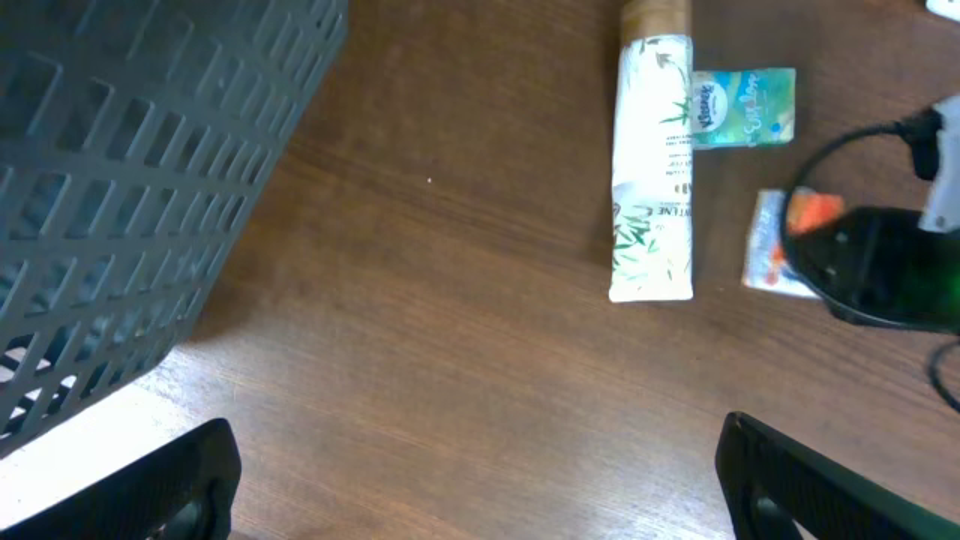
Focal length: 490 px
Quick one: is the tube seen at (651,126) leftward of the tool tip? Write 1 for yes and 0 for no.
0
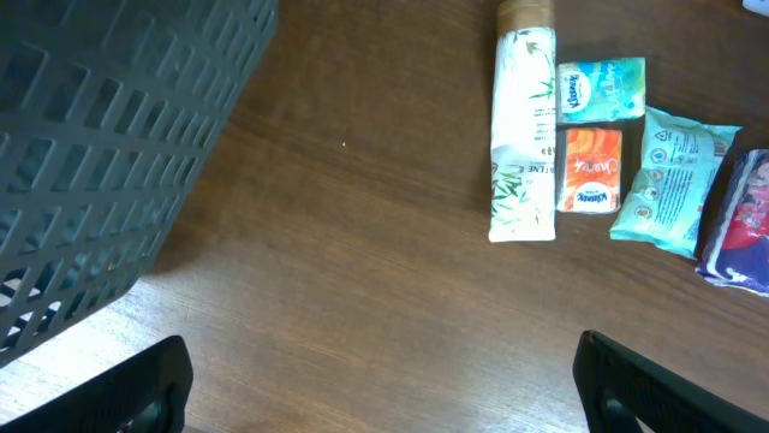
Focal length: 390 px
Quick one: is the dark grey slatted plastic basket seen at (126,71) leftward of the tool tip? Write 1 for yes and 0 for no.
1
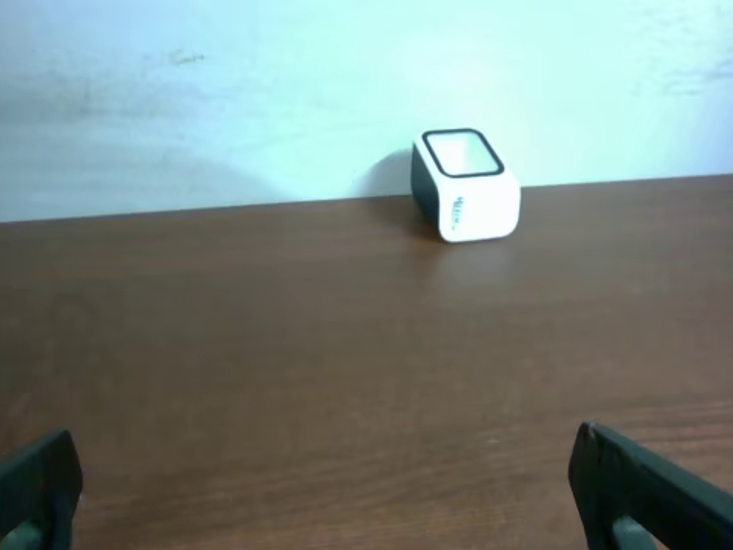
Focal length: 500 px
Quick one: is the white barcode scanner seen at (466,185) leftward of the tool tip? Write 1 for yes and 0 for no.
0
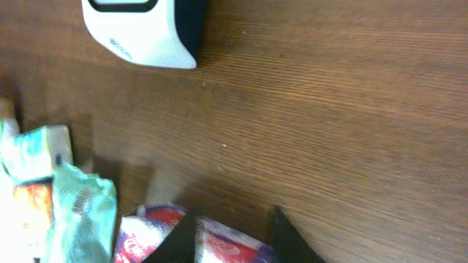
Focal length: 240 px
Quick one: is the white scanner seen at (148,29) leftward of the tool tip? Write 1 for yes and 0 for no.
1
